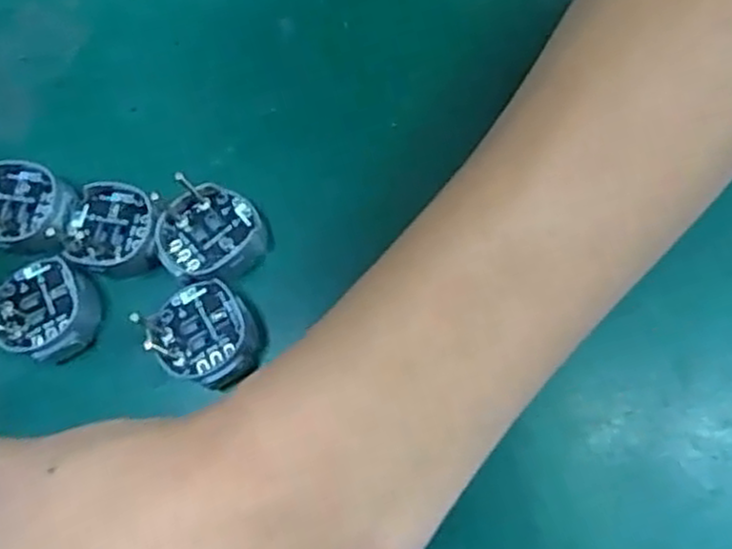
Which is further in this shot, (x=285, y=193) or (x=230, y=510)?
(x=285, y=193)

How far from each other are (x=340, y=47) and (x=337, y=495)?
0.144m

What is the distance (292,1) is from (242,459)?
0.156m

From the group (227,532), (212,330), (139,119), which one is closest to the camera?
(227,532)

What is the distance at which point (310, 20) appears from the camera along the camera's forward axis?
0.239 m

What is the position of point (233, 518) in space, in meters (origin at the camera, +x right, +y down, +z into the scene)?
(-0.025, 0.047, 0.152)

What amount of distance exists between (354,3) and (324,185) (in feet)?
0.217

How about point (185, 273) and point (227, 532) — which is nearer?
point (227, 532)

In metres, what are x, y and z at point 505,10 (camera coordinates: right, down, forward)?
(0.047, -0.088, 0.233)

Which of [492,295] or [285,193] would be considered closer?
[492,295]

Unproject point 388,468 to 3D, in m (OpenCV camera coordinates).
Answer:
(0.005, 0.040, 0.156)

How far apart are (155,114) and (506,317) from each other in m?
0.140

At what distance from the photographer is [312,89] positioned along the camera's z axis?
23.3 centimetres

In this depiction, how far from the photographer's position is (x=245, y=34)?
24.1 centimetres

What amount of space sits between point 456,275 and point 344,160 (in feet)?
0.271

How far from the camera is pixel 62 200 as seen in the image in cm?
22.2

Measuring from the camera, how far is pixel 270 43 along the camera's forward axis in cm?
23.9

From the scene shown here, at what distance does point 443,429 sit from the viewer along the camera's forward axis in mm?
158

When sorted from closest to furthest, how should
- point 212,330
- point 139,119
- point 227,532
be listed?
1. point 227,532
2. point 212,330
3. point 139,119

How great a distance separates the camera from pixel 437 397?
6.14 inches

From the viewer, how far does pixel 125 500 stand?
6.13 inches

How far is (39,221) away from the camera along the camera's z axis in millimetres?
223

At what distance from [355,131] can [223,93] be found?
45 millimetres
